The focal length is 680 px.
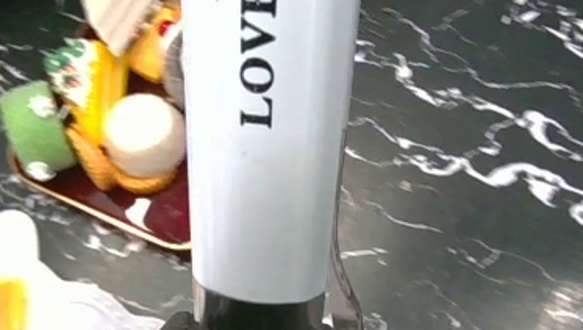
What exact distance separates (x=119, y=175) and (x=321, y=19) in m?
0.389

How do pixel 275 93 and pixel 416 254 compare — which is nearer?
pixel 275 93

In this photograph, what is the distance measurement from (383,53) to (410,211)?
0.124 meters

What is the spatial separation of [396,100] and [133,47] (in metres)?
0.192

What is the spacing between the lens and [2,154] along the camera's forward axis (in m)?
0.499

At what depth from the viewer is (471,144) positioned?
479 millimetres

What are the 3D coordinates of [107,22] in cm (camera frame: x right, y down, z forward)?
(-12.4, -9.4, 46.4)

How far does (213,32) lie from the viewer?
97 millimetres

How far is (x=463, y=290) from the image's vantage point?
17.22 inches

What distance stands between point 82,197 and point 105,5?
13.2 centimetres

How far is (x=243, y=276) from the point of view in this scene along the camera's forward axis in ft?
0.371

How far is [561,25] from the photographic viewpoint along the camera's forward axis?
20.20 inches

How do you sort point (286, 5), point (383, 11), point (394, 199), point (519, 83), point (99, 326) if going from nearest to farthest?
point (286, 5), point (99, 326), point (394, 199), point (519, 83), point (383, 11)

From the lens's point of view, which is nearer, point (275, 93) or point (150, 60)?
point (275, 93)

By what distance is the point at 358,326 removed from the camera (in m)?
0.427

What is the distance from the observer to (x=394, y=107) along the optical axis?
0.494 metres

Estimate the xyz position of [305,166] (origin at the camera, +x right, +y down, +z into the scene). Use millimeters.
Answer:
(2, 0, 105)

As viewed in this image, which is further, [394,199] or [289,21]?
[394,199]

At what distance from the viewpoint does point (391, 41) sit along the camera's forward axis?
51.6 centimetres

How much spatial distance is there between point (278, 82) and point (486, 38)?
17.53 inches

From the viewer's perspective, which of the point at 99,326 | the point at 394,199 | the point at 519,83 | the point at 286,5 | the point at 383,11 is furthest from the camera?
the point at 383,11

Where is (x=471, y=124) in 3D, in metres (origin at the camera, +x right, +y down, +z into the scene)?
(0.125, -0.027, 0.485)
